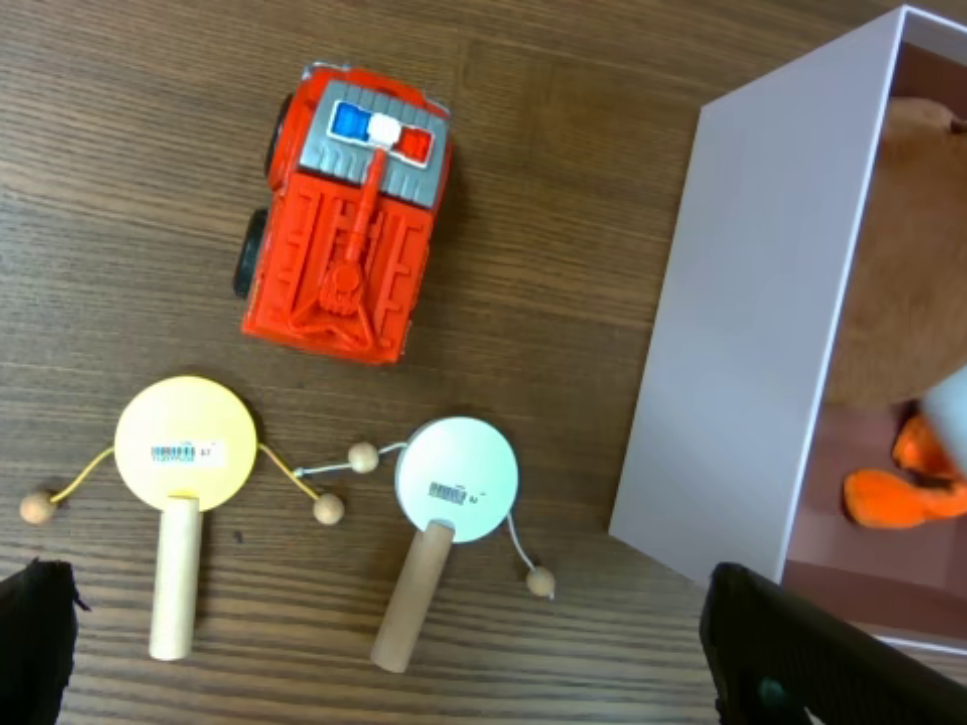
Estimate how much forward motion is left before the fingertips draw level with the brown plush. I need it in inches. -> 5.3
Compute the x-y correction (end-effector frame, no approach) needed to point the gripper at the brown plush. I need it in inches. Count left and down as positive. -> [-7.1, -0.4]
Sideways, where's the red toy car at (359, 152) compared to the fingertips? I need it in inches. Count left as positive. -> 0.4
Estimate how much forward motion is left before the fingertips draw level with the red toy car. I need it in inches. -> 4.8
